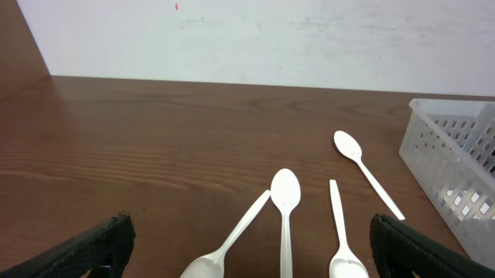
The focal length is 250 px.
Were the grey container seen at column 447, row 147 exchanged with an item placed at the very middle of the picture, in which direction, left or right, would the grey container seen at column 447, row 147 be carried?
left

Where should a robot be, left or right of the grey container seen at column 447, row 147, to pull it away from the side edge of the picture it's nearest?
left

